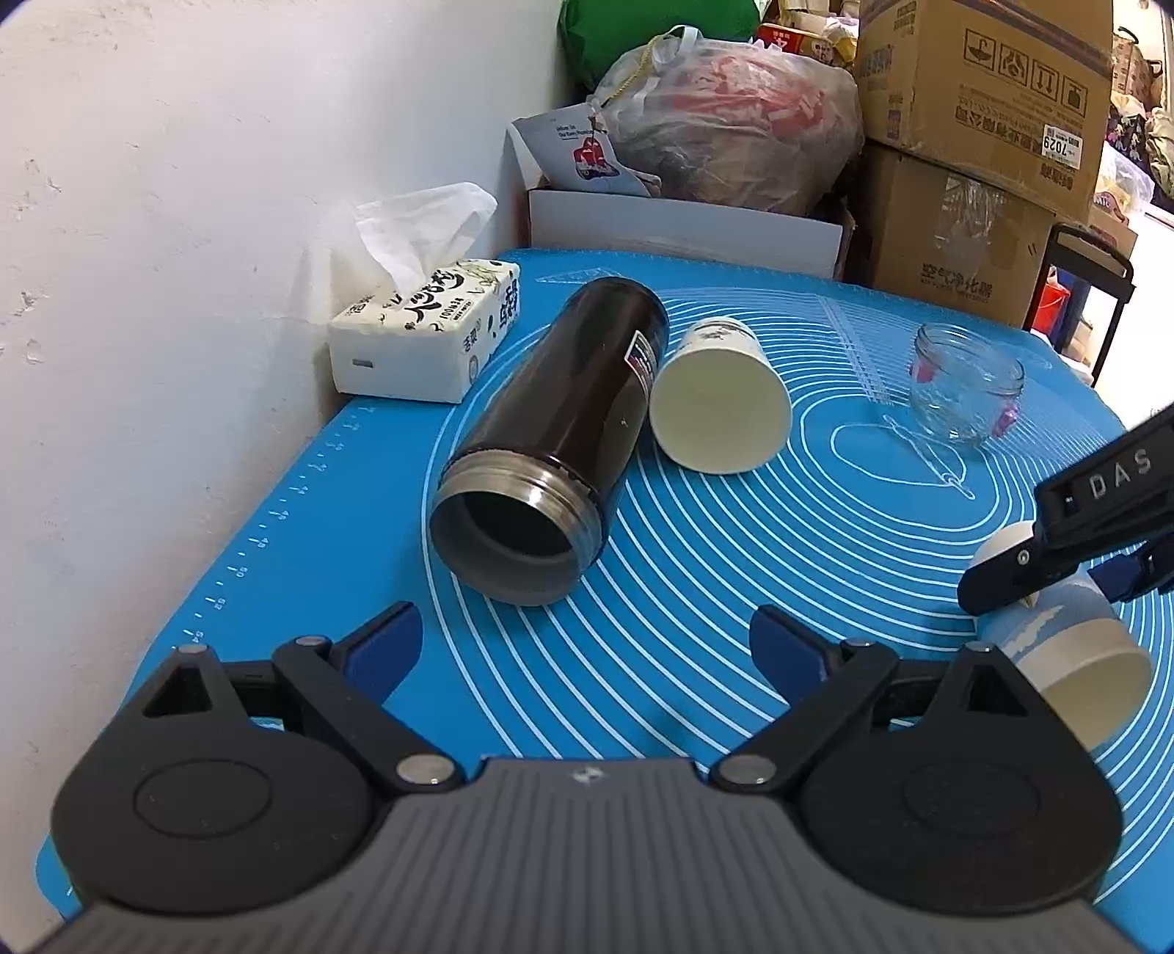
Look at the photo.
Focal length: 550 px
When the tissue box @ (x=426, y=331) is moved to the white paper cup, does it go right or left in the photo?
right

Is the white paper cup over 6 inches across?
no

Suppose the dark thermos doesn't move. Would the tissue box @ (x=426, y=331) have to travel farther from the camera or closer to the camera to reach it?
closer

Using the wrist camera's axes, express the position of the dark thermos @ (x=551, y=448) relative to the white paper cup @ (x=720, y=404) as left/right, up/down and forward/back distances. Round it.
left 3 inches, down 1 inch and back 3 inches

